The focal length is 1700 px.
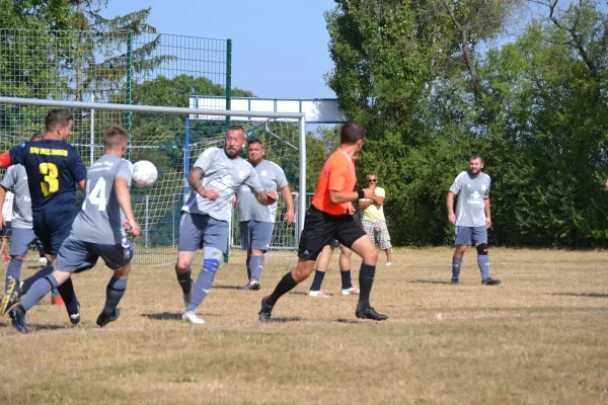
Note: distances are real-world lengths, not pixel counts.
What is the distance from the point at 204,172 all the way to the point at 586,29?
147ft

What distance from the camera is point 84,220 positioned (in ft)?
48.2

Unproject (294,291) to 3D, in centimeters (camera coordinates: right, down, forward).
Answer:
(-14, 129, 2469)

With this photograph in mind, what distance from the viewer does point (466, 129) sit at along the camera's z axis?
64690 millimetres

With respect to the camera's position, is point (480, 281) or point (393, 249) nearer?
point (480, 281)

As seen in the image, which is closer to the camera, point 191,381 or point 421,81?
point 191,381

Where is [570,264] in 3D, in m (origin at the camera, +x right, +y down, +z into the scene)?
(6.32, 1.48, 40.38)

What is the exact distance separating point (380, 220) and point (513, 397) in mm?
28569

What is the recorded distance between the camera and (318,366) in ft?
39.3

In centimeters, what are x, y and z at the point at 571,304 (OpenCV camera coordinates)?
(313, 119, 1992)

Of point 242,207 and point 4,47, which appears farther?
point 4,47

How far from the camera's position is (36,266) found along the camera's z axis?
1337 inches

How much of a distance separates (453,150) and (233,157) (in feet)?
149

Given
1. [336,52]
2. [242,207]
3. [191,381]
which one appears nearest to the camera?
[191,381]

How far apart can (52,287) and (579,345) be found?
4.54 meters

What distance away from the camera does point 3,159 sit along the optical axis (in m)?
16.2

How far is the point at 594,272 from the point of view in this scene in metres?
33.3

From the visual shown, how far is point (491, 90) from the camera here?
218 feet

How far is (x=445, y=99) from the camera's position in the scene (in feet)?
223

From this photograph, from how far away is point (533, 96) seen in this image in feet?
201

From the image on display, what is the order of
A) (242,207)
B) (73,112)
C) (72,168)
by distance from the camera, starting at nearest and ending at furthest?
(72,168)
(242,207)
(73,112)

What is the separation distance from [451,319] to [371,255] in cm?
122

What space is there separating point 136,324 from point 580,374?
19.7 feet
